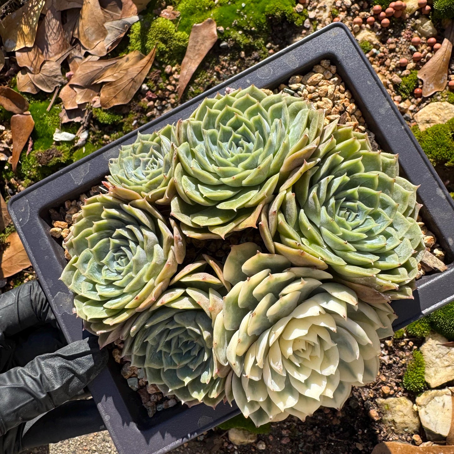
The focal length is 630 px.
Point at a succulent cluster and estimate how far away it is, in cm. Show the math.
Pixel: (254, 295)
Edge pixels: (64, 271), (421, 241)
Span in pixels = √((421 - 64)² + (271 - 241)²) = 358 px
Actual span ≈ 18.9 cm
Distance from the camera = focal length · actual span / span in pixels = 630 · 18.9 / 358 = 33.3 cm
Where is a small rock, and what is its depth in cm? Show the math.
Pixel: (399, 415)
Edge pixels: (377, 398), (418, 431)
Span in pixels = √((418 - 377)² + (431 - 398)²) = 53 px
Actual span ≈ 3.9 cm
Distance from the camera = focal length · actual span / span in pixels = 630 · 3.9 / 53 = 46.4 cm
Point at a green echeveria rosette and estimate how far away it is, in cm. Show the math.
Pixel: (293, 336)
Edge pixels: (227, 296), (370, 381)
Span in pixels = √((370 - 227)² + (381 - 296)²) = 166 px
Actual span ≈ 8.5 cm
Distance from the camera = focal length · actual span / span in pixels = 630 · 8.5 / 166 = 32.3 cm
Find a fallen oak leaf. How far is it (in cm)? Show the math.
Pixel: (196, 50)
Edge pixels: (178, 96), (211, 18)
Span in pixels = √((211 - 178)² + (96 - 18)²) = 85 px
Actual span ≈ 6.2 cm
Distance from the camera = focal length · actual span / span in pixels = 630 · 6.2 / 85 = 46.0 cm
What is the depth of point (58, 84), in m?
0.489
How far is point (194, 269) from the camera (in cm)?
34.5
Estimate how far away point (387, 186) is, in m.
0.333
